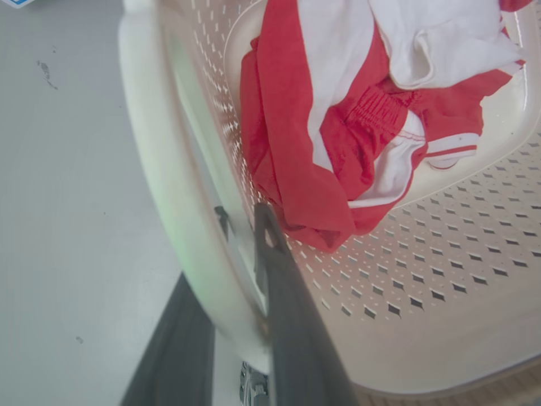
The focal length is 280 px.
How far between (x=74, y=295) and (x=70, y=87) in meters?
0.301

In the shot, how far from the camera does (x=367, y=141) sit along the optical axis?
20.2cm

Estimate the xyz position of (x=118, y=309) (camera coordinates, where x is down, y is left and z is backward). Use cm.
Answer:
(16.0, 22.8, -39.9)

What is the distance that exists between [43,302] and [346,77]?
0.494 metres

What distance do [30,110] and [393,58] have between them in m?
0.448

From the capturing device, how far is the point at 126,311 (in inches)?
15.80

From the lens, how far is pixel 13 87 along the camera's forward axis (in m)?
0.337

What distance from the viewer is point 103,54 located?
1.135 ft

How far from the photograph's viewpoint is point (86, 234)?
0.375m

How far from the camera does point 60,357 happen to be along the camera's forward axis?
0.397 meters

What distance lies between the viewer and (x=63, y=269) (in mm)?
378

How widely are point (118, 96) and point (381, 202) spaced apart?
358mm

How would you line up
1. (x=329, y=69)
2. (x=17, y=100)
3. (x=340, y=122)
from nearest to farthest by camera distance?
(x=329, y=69) < (x=340, y=122) < (x=17, y=100)

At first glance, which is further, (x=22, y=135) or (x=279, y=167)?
(x=22, y=135)

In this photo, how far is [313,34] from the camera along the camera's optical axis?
0.508 feet

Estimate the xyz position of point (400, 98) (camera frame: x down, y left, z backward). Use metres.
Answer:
(-0.072, -0.090, -0.194)

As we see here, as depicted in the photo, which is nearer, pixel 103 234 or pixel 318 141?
pixel 318 141

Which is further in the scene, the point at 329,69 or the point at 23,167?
the point at 23,167

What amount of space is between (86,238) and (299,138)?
359 millimetres

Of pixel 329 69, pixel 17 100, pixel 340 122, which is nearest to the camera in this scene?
pixel 329 69

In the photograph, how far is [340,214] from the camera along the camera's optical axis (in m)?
0.183

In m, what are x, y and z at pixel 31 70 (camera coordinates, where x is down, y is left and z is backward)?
(-0.182, 0.328, -0.337)

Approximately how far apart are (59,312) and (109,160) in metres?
0.243
